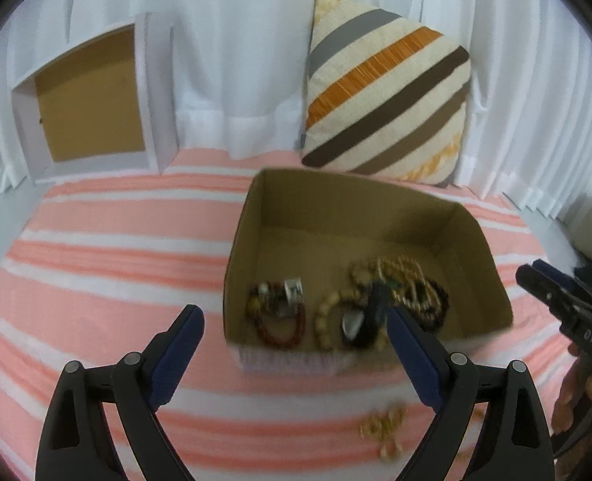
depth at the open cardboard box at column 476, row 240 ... 10 inches
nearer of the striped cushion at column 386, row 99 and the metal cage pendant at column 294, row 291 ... The metal cage pendant
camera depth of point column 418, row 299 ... 10 inches
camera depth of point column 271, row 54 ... 13 inches
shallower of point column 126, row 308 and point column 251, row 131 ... Point column 126, row 308
